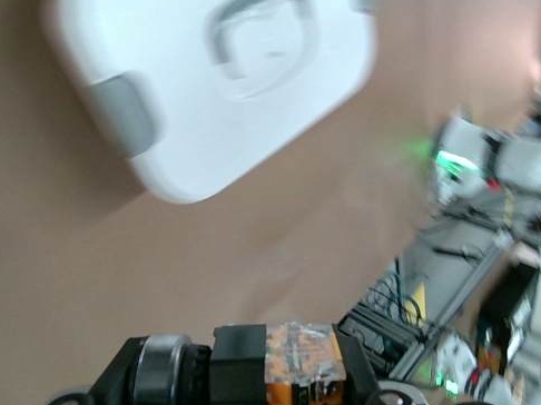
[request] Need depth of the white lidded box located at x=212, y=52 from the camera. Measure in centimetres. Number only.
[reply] 38
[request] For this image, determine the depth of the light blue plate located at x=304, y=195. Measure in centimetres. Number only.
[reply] Not in view
